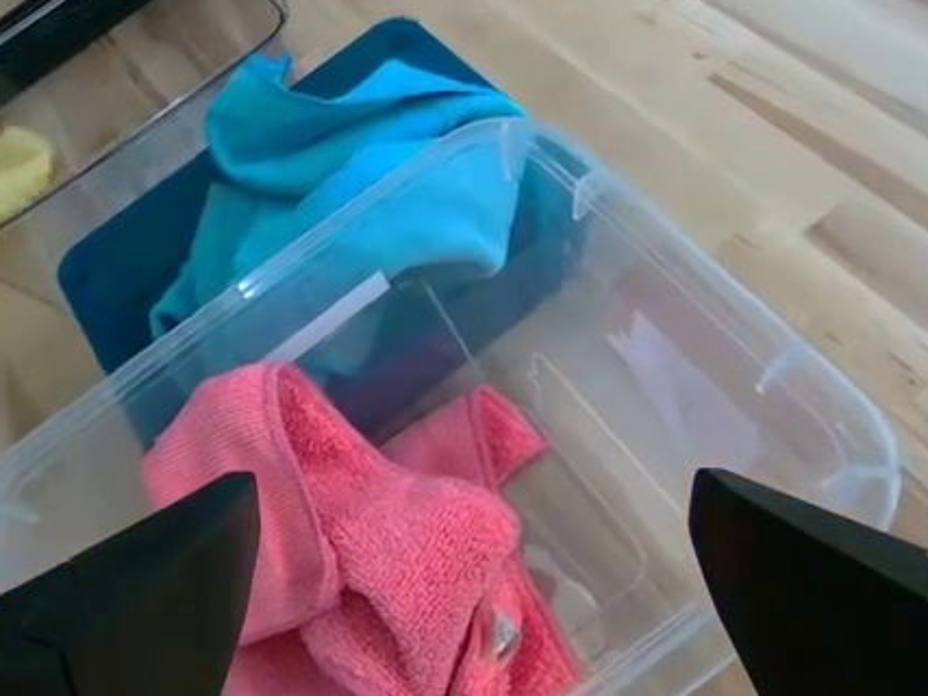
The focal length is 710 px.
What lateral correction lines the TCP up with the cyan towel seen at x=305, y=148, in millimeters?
62 mm to the left
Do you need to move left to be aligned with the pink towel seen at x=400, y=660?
Yes
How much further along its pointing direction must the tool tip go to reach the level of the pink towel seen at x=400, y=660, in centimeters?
9.5 cm
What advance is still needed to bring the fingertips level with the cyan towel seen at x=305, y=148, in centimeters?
24.7 cm
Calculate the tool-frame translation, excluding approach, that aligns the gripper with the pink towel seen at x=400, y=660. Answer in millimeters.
16 mm to the left and 117 mm down
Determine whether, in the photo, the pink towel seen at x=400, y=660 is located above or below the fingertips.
Below
